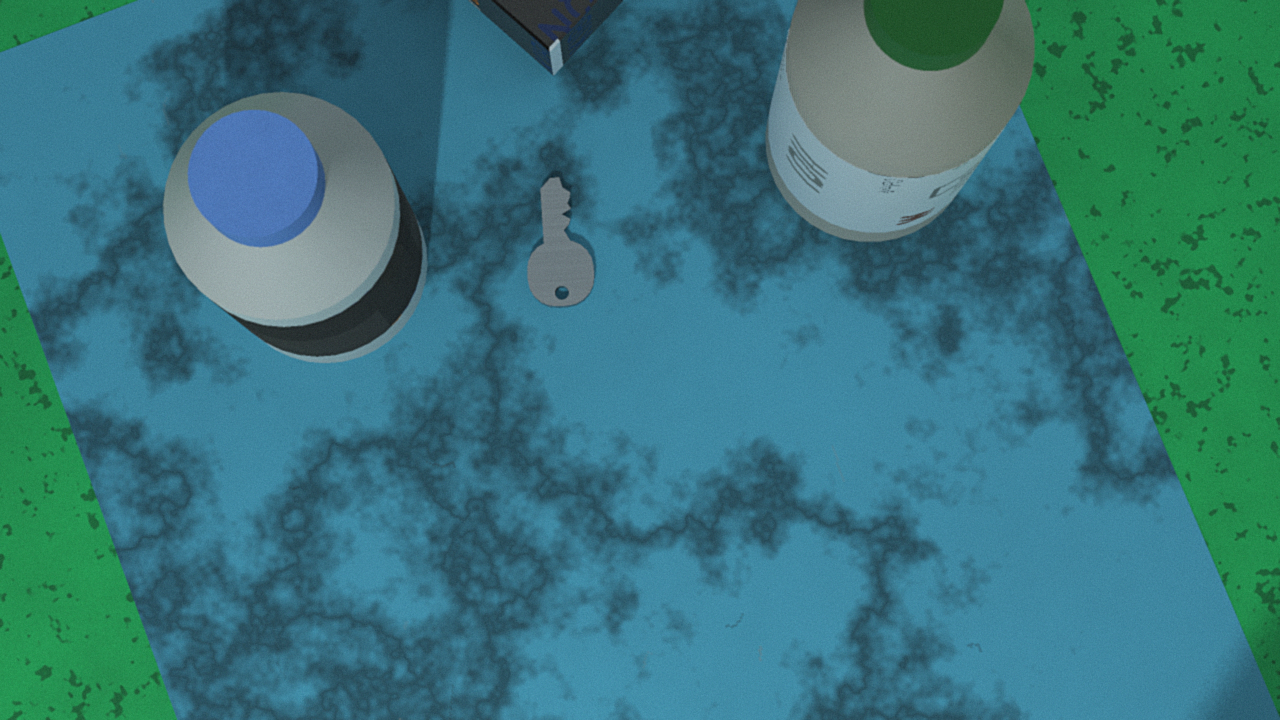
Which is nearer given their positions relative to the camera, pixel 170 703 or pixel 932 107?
pixel 932 107

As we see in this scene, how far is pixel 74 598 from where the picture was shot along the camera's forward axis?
24.57 inches

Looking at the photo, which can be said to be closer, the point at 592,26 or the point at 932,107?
the point at 932,107

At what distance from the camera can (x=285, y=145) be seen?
514 millimetres

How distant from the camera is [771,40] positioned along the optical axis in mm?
644

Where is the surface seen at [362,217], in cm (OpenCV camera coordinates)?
(-6.7, -3.5, 54.1)

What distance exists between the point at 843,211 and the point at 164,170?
7.71 inches

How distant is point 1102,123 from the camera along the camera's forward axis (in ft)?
2.104

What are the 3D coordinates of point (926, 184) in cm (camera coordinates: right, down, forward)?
(7.2, -4.4, 56.0)

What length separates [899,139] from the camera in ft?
1.730

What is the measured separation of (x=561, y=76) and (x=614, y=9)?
0.081 ft

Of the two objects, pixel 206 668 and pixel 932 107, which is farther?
pixel 206 668

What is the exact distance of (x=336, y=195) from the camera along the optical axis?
53.2cm

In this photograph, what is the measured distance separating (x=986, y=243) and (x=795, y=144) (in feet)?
0.285

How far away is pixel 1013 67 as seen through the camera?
52.7cm

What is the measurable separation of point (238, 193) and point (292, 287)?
34mm

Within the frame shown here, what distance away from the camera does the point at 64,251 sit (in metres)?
0.636
